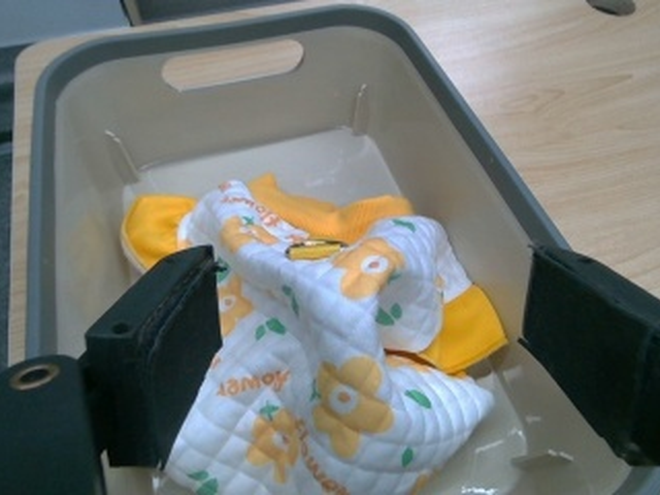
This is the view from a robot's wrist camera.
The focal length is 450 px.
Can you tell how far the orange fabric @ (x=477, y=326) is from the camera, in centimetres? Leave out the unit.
21.3
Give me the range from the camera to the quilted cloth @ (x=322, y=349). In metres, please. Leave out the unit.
0.144
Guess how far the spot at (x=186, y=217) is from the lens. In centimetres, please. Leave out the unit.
25.1
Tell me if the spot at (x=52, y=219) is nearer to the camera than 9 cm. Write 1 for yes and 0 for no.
0
